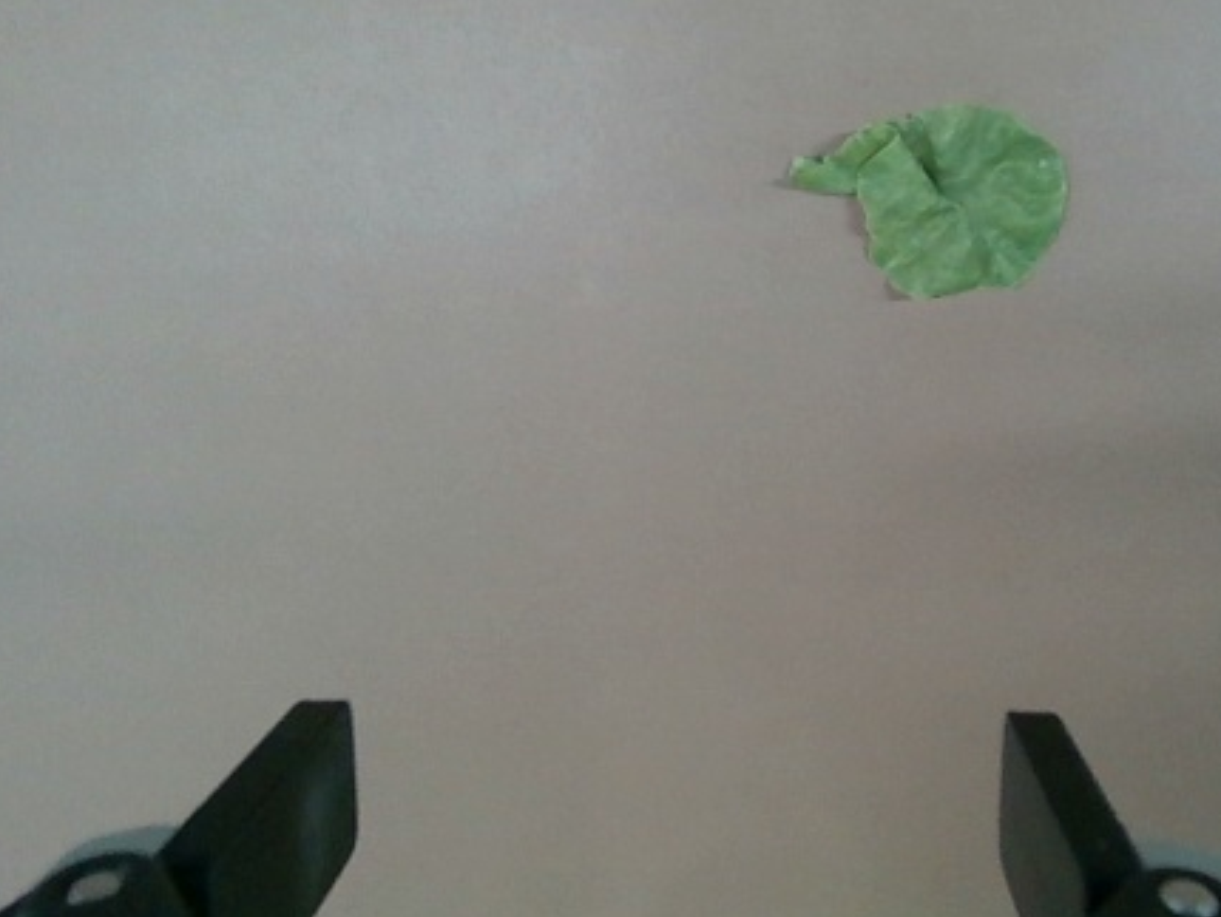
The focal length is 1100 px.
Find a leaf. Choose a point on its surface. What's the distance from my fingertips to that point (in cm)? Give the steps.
Where the fingertips would meet: at (680, 766), depth: about 16.4 cm
Leaf: at (964, 188), depth: about 61.0 cm
Forward = object depth - fingertip depth = 61.0 - 16.4 = 44.6 cm
Right of the fingertips: about 12.9 cm
Down from the fingertips: about -15.2 cm
Total distance = sqrt(forward^2 + right^2 + down^2) = sqrt(44.6^2 + 12.9^2 + (-15.2)^2) = 48.9 cm
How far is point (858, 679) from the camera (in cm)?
66.0
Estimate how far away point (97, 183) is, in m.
0.638
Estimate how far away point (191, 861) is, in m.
0.115
